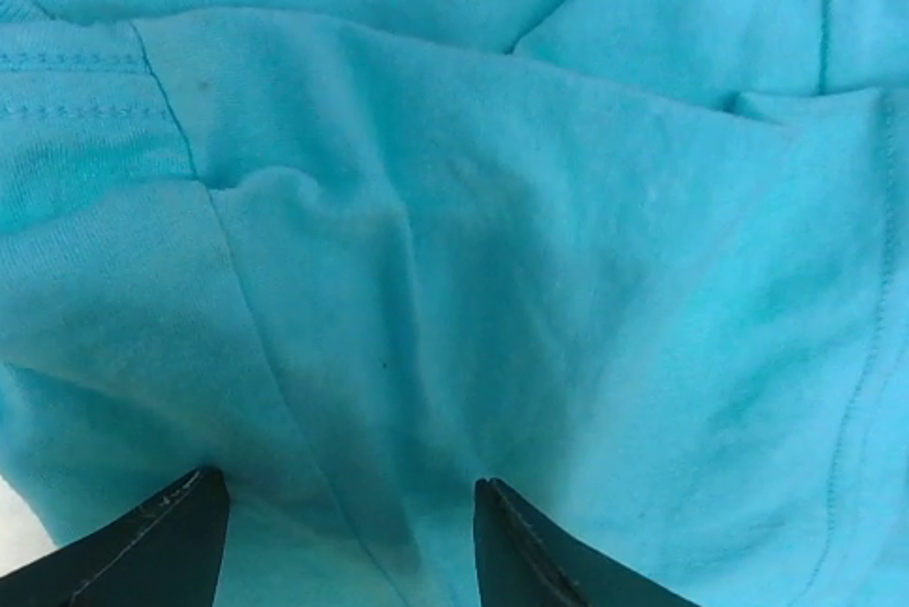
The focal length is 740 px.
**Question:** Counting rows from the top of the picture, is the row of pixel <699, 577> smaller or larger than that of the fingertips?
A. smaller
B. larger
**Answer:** B

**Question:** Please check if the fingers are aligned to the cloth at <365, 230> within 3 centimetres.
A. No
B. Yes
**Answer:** A

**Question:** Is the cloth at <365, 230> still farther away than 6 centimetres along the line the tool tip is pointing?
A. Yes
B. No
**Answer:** B

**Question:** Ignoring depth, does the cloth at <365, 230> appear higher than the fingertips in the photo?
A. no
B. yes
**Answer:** B

